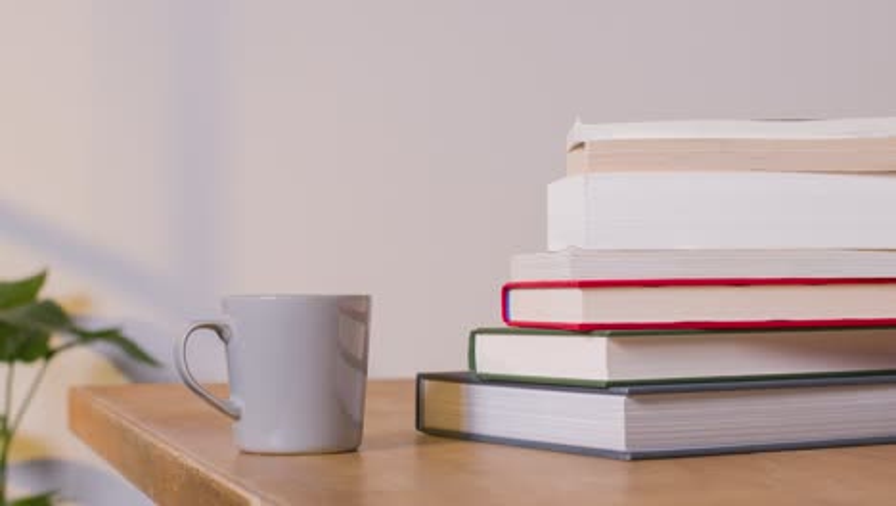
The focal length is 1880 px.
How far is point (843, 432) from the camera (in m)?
1.228
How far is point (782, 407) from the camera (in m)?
1.209
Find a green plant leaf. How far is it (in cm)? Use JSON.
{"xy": [115, 342], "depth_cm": 107.6}
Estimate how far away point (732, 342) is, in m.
1.211
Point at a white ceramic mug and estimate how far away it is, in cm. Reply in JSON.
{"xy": [290, 370], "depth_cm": 118.3}
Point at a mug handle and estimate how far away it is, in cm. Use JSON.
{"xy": [188, 374], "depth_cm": 120.7}
